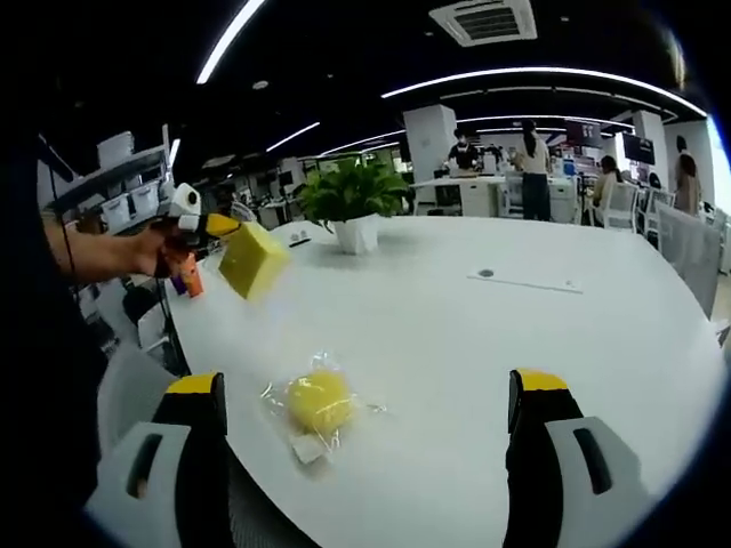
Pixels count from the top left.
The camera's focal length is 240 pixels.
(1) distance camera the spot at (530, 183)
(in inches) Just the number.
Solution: 79.9
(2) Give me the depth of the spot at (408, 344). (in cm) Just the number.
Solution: 37.2
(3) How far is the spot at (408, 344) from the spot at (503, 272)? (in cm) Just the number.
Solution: 32.1
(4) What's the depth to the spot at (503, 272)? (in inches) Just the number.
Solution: 20.4
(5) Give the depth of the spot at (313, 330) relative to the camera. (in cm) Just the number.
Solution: 45.7
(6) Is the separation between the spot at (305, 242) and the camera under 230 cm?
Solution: yes
